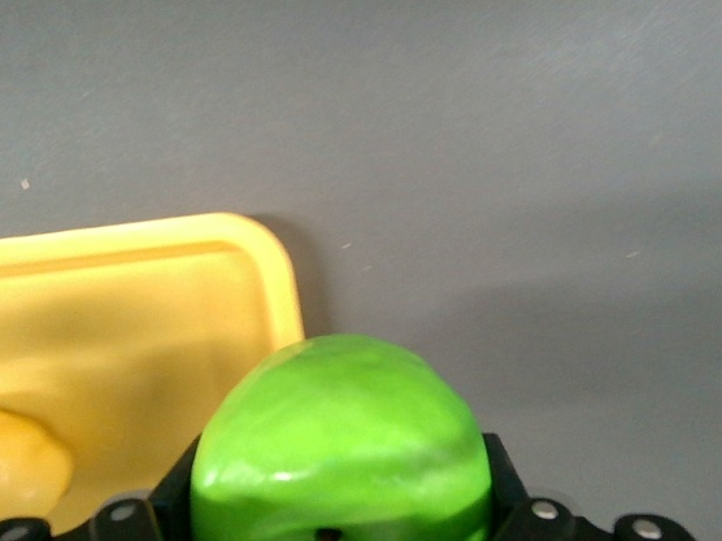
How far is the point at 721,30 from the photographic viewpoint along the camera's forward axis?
26.0cm

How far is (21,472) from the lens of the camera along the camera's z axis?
25.8 cm

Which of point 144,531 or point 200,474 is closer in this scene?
point 144,531

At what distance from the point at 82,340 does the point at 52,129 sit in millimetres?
119

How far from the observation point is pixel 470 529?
123 mm

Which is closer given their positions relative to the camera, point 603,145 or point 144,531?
point 144,531

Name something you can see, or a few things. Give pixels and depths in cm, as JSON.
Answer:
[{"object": "apple", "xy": [343, 466], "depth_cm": 12.0}]

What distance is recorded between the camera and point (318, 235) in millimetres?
283

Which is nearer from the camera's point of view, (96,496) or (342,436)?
(342,436)

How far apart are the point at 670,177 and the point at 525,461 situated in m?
0.190

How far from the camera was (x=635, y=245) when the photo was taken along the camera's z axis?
11.16 inches

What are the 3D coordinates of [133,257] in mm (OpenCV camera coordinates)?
(-128, -7, 284)

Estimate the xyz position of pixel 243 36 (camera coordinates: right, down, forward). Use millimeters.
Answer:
(-61, -121, 262)

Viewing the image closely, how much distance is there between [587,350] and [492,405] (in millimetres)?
65

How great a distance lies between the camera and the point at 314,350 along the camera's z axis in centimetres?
15.2

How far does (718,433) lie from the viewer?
0.308 metres

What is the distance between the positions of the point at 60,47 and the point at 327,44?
13.9cm

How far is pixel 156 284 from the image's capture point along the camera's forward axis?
0.944 feet
